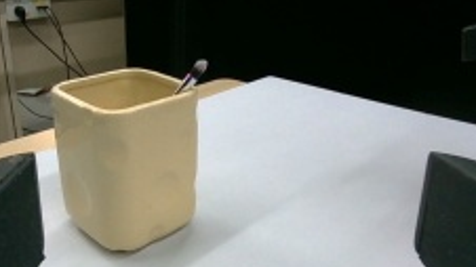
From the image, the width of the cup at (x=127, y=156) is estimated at 9.7 cm.
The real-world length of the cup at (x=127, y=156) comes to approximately 13.8 cm.
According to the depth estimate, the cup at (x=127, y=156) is 28.6 cm from the camera.
